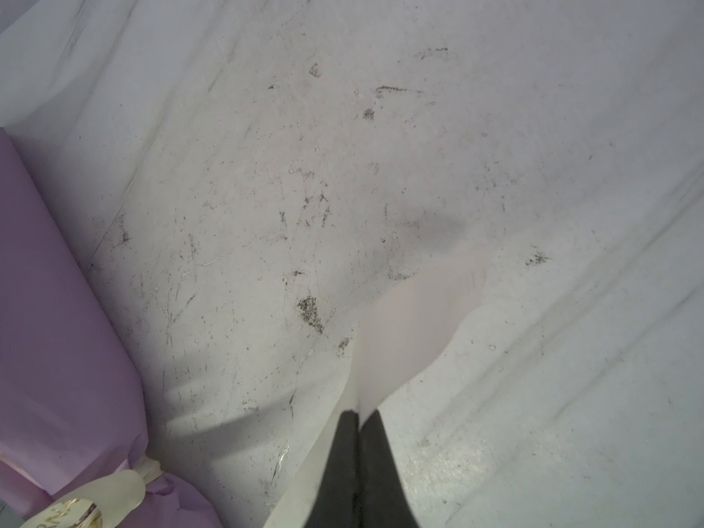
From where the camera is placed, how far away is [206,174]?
0.25m

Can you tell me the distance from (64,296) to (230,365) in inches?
5.17

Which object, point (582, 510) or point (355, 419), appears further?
point (582, 510)

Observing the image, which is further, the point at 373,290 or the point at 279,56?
the point at 279,56

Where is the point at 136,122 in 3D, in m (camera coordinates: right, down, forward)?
(-0.193, -0.120, 0.266)

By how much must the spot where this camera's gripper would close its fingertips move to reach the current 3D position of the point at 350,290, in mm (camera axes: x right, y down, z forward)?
(-2, -31, 117)

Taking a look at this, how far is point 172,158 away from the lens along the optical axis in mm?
255

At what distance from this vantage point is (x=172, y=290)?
9.92 inches

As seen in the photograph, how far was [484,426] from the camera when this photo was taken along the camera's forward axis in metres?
0.19

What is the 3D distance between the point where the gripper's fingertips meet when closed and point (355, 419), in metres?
0.01

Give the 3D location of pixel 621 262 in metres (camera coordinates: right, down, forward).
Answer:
(0.158, -0.001, 0.171)

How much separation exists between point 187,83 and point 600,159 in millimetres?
313

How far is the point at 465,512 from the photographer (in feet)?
0.63

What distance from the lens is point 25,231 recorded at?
0.23 metres

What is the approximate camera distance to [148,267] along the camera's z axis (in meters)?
0.26

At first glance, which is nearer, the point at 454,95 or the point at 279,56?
the point at 454,95

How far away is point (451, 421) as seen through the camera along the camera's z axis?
7.63 inches

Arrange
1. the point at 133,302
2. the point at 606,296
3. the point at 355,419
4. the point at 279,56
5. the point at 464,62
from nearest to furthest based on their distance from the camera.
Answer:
the point at 355,419, the point at 606,296, the point at 464,62, the point at 279,56, the point at 133,302

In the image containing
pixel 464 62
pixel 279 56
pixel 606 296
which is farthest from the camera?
pixel 279 56

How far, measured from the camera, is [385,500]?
62 mm

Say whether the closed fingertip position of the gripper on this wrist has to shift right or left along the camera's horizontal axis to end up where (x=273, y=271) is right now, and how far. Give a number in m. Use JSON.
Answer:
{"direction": "left", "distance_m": 0.061}

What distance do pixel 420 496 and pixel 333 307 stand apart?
0.13m

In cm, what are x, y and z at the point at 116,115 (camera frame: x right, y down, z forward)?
(-21.6, -12.8, 27.2)

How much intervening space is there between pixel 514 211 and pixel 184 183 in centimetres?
25.5

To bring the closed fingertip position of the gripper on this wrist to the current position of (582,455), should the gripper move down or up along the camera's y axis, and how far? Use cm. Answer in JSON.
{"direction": "down", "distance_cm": 5.7}

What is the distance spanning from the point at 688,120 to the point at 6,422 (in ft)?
1.37
